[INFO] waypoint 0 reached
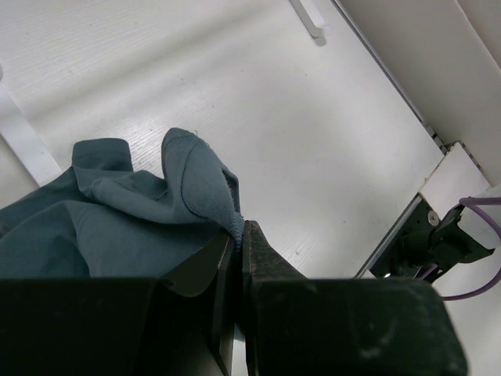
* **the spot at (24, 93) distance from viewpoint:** 37 centimeters
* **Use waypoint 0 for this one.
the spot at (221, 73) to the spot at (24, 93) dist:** 26 centimeters
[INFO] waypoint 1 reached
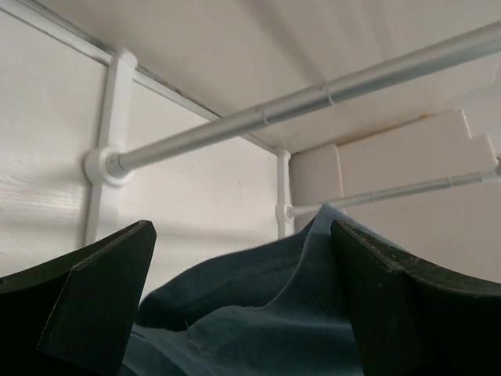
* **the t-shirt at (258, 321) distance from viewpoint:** 13 centimeters
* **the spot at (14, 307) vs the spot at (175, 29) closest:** the spot at (14, 307)
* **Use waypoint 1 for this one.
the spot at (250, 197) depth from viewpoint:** 74 centimeters
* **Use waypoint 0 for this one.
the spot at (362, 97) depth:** 59 centimeters
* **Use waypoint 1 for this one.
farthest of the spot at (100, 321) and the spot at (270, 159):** the spot at (270, 159)
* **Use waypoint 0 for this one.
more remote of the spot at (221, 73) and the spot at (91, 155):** the spot at (221, 73)
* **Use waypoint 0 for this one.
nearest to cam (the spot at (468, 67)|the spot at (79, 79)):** the spot at (79, 79)
